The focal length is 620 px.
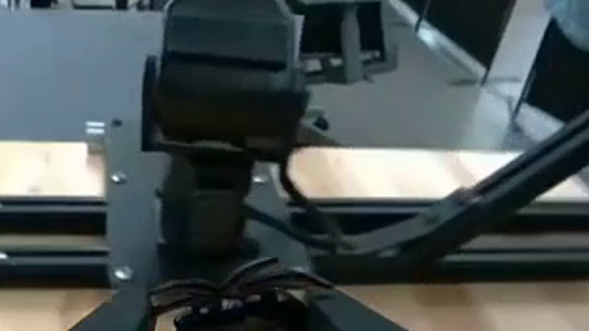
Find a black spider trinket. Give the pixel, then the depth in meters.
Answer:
(228,322), 0.102 meters

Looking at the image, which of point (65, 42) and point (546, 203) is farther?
point (65, 42)

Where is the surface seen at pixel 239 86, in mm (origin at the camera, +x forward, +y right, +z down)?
(313, -29, -40)

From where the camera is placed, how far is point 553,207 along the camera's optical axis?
510mm

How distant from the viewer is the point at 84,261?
355 mm

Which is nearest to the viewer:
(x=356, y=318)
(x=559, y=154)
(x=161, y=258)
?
(x=356, y=318)

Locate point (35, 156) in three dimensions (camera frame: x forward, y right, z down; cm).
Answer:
(47.7, -21.2, -0.9)

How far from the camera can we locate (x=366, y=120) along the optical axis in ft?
8.879

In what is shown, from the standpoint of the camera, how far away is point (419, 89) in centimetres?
314.7

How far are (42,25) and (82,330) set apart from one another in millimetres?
1256

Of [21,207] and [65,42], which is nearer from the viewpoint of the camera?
[21,207]

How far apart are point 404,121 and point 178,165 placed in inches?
97.83

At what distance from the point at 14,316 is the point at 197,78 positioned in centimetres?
17.4

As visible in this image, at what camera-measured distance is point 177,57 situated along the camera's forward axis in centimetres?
30.7

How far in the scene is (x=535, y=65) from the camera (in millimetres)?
2973

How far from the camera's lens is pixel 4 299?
33.7cm

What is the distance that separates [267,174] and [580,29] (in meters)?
2.512

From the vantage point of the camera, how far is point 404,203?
477 millimetres
